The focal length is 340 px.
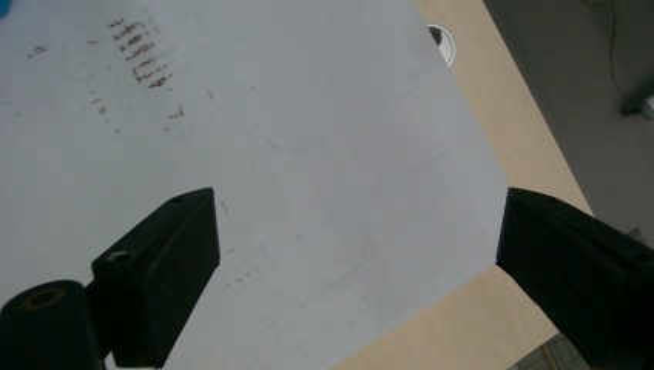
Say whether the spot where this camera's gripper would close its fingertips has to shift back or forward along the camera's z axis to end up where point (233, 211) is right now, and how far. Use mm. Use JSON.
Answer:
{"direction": "forward", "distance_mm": 201}

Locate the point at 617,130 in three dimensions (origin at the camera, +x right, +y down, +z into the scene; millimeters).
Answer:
(1022, -191, 1167)

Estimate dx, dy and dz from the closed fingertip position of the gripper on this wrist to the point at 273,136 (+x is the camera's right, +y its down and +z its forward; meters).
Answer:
(-0.059, -0.053, 0.209)

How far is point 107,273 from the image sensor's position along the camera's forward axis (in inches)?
2.37

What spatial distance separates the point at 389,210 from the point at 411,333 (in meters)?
0.13

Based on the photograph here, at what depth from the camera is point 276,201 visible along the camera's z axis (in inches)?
12.57

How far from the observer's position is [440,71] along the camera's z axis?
34.7cm

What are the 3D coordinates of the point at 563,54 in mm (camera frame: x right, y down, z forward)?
(826, -452, 1157)

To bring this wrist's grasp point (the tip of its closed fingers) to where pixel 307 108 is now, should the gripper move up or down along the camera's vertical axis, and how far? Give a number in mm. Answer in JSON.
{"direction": "up", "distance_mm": 81}

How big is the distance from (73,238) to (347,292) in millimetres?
253

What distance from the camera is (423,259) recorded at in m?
0.34

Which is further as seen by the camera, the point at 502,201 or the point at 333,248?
the point at 502,201

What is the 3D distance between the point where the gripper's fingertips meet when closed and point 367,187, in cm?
22.2

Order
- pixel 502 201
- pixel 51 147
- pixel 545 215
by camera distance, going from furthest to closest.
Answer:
pixel 502 201
pixel 51 147
pixel 545 215

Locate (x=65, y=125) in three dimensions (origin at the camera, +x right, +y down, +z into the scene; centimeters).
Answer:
(-23.3, -5.3, 29.7)

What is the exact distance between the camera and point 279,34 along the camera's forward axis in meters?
0.33

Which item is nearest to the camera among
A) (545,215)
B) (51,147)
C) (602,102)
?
(545,215)

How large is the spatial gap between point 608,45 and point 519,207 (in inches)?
60.29

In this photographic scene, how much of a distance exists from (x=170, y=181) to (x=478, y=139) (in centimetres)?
30.9

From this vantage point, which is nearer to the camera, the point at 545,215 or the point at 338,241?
the point at 545,215

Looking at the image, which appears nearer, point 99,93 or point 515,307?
point 99,93

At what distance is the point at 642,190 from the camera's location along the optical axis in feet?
3.83

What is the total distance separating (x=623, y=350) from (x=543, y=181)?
1.199ft

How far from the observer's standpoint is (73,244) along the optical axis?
0.29 metres

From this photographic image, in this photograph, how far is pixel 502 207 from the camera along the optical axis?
351 mm

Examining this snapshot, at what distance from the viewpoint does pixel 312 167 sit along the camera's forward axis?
1.067 feet

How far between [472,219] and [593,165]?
1120 millimetres
